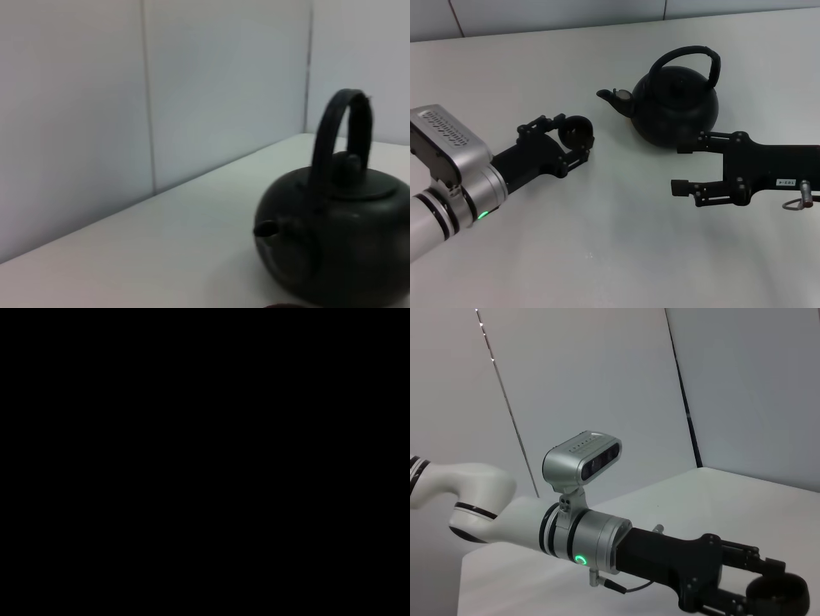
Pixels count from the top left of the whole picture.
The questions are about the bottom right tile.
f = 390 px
**Distance of the cup @ 777,592 from the lens?**
33.1 cm

**Distance of point 721,338 from the lens?**
76.4 cm

**Distance of point 540,354 from the lens?**
79.7 cm

**Distance of point 774,438 from the lens?**
73.4 cm

**Distance of point 428,408 from the lens?**
74.5 cm

**Distance of point 655,330 from the lens?**
87.7 cm

**How much larger is the depth of point 732,425 than that of point 731,588?**
37.2 cm

